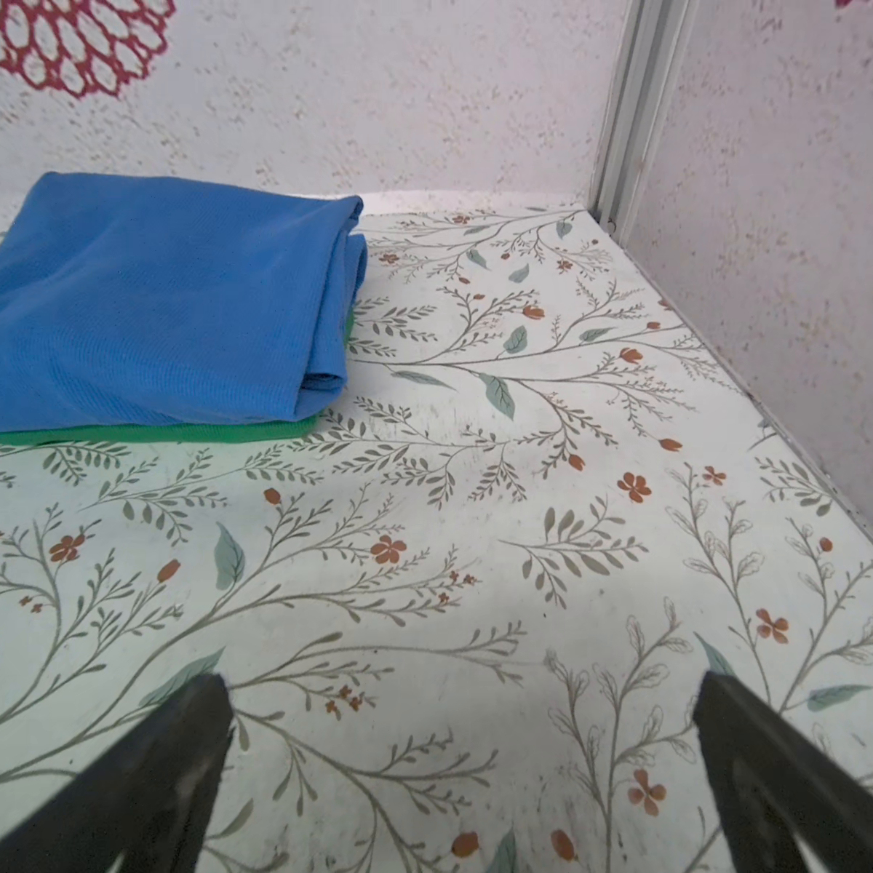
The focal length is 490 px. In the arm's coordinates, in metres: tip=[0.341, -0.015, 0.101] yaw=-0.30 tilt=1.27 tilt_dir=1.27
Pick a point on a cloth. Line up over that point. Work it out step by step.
Cloth: pixel (158, 301)
Going straight down, the gripper lands at: (455, 808)
Error right in the picture ≈ -0.137 m
Error up in the picture ≈ 0.161 m
Picture right, in the arm's axes = (cos(yaw), sin(yaw)) = (cos(-0.30), sin(-0.30)) = (0.955, -0.296)
Picture up, in the arm's axes = (-sin(yaw), cos(yaw)) = (0.296, 0.955)
Move = error right × picture right + error up × picture up = -0.137 × (0.955, -0.296) + 0.161 × (0.296, 0.955) = (-0.083, 0.194) m
New position = tip + move = (0.341, -0.015) + (-0.083, 0.194) = (0.258, 0.179) m
Distance to move = √((-0.083)² + 0.194²) = 0.211 m
Lined up to begin with (within 0.02 m)? 0.211 ≥ 0.02, so no
